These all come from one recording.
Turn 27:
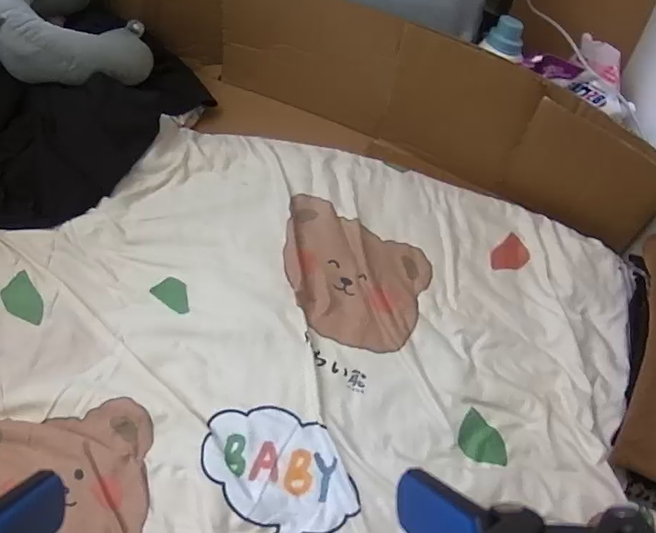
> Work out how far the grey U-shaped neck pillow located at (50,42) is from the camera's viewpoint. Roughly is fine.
~0.61 m
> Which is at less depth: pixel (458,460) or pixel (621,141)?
Pixel (458,460)
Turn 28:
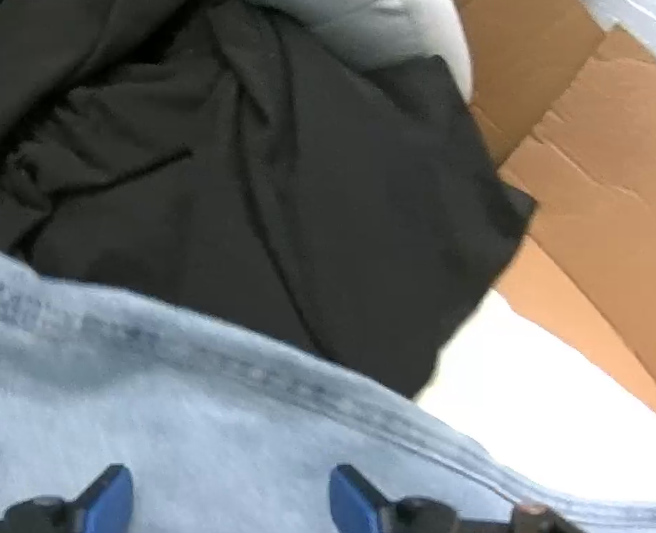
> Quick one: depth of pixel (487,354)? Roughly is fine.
~0.29 m
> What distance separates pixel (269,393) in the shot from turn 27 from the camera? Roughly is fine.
~0.56 m
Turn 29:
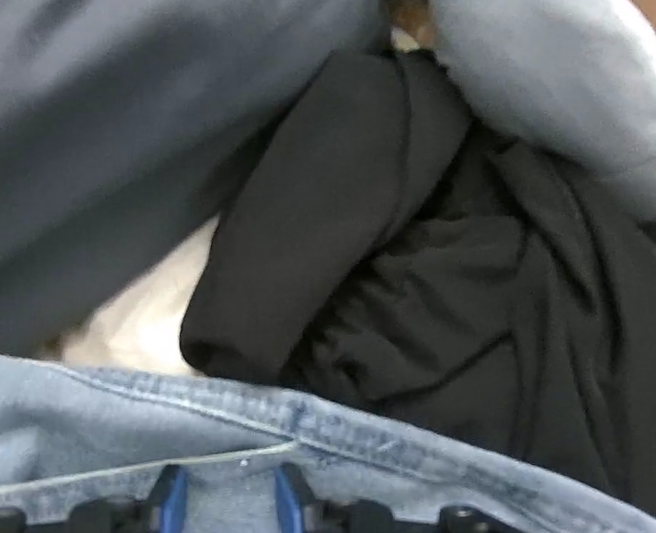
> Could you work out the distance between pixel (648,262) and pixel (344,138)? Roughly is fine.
~0.13 m
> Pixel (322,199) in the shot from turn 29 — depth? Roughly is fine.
~0.18 m
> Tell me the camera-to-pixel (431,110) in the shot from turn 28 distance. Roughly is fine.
~0.24 m
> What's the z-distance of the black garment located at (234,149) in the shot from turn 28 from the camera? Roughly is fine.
~0.20 m
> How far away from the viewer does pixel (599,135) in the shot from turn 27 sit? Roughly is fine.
~0.65 m
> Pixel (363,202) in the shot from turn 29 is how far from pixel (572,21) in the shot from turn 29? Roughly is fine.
~0.11 m
